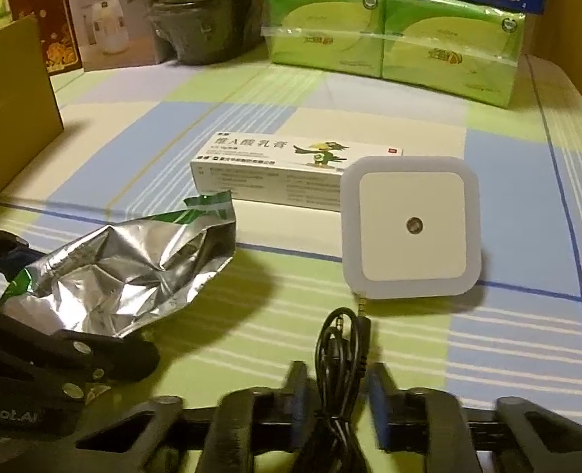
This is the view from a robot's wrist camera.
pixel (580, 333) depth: 17 cm
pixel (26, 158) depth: 33 cm
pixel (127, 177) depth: 30 cm
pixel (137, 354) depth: 16 cm
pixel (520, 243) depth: 22 cm
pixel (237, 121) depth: 34 cm
